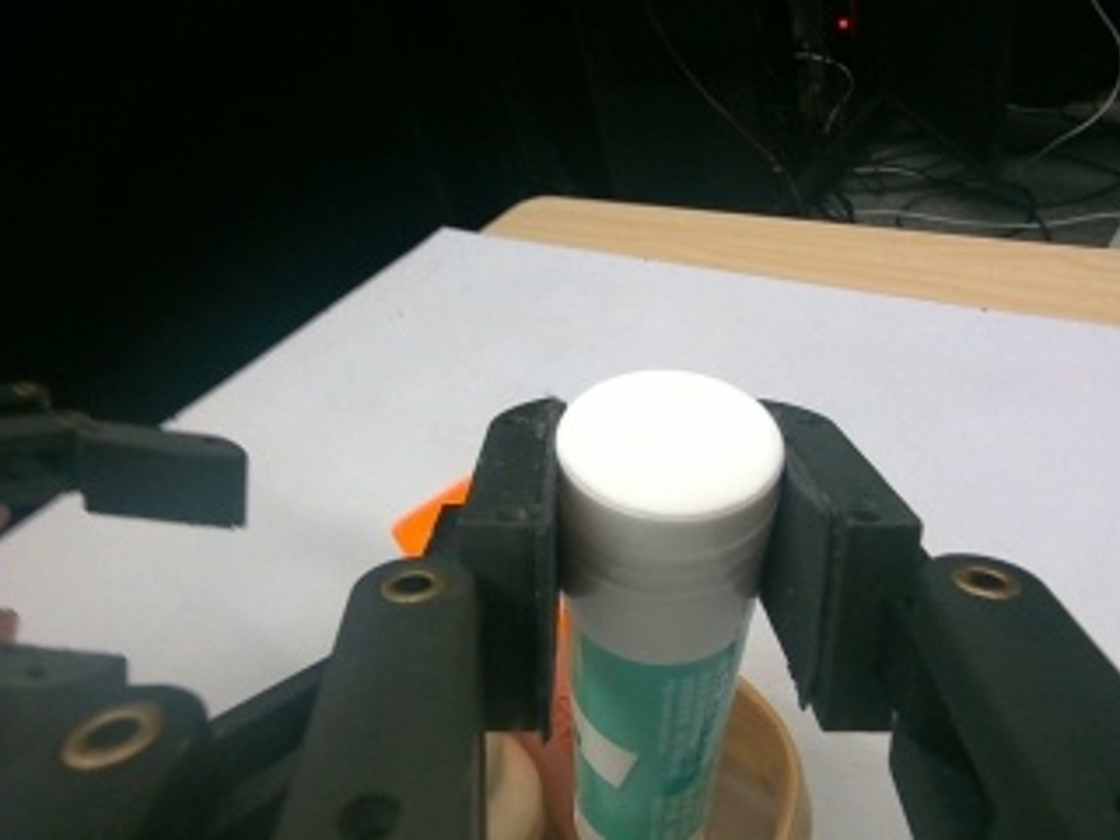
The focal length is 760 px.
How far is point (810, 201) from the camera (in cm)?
168.8
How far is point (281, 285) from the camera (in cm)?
131.1
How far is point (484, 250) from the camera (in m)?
0.55
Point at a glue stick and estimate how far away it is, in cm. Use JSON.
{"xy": [666, 439], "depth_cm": 9.1}
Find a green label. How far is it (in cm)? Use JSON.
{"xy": [649, 708], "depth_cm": 10.2}
